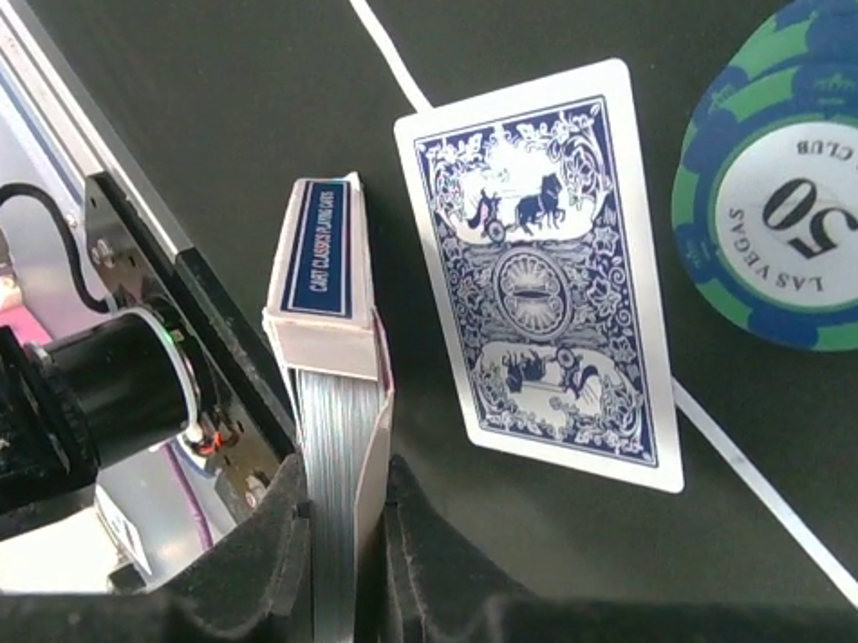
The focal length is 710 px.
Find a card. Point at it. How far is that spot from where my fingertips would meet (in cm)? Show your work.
Where the fingertips would meet: at (351, 471), depth ~ 14.9 cm
Card: at (524, 176), depth ~ 14.9 cm
Forward = object depth - fingertip depth = 14.9 - 14.9 = 0.0 cm
Right of the fingertips ~ 3.6 cm
Down from the fingertips ~ -6.2 cm
Total distance = sqrt(forward**2 + right**2 + down**2) = sqrt(0.0**2 + 3.6**2 + (-6.2)**2) = 7.2 cm
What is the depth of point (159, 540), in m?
0.582
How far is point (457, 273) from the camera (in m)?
0.176
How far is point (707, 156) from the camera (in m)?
0.105
